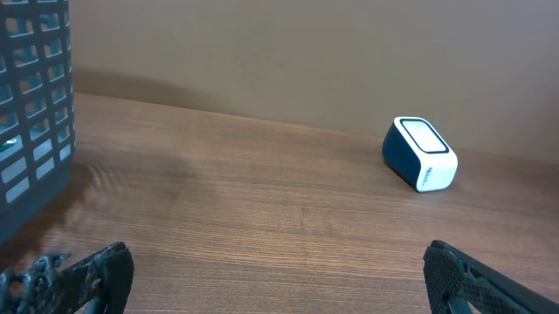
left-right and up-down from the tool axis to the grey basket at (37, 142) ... left: 226 mm and down: 31 mm
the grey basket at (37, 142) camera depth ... 262 mm
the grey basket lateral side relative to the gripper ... left
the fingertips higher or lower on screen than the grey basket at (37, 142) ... lower
